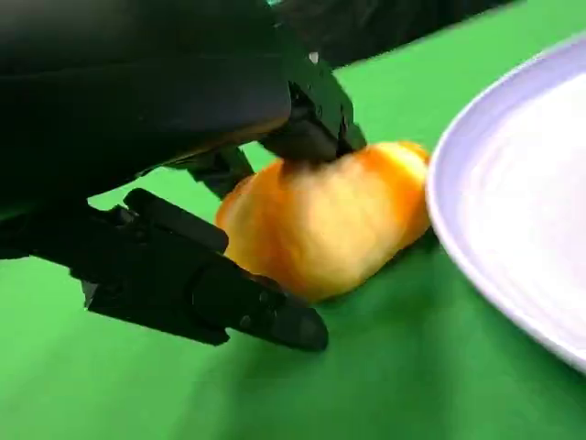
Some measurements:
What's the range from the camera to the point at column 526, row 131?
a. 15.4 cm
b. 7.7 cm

a

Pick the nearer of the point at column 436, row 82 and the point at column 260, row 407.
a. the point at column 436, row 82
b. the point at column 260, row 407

b

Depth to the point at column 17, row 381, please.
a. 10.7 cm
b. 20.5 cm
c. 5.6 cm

b

